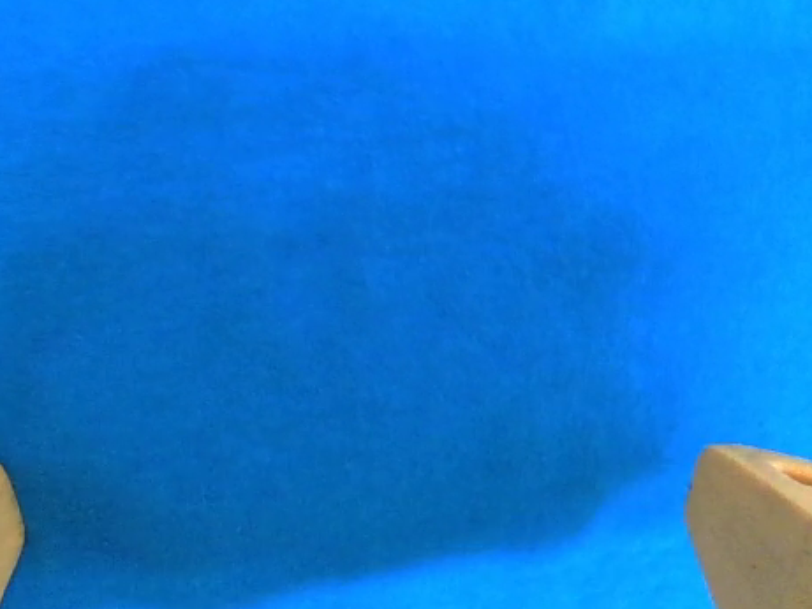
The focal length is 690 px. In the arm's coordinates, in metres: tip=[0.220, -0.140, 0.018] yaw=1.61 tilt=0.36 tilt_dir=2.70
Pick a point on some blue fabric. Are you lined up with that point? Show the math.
Blue fabric: pixel (360, 185)
Going straight down, the gripper lands at: (331, 459)
Offset right in the image ≈ 0.004 m
Offset up in the image ≈ 0.040 m
Image right, in the arm's axes = (cos(yaw), sin(yaw)) = (cos(1.61), sin(1.61)) = (-0.039, 0.999)
Image up, in the arm's axes = (-sin(yaw), cos(yaw)) = (-0.999, -0.039)
Move = offset right × image right + offset up × image up = 0.004 × (-0.039, 0.999) + 0.040 × (-0.999, -0.039) = (-0.040, 0.002) m
Goal = tip + move = (0.220, -0.140) + (-0.040, 0.002) = (0.180, -0.138) m
Distance to move = √((-0.040)² + 0.002²) = 0.040 m
Lined up (within 0.02 m)? 0.040 ≥ 0.02, so no
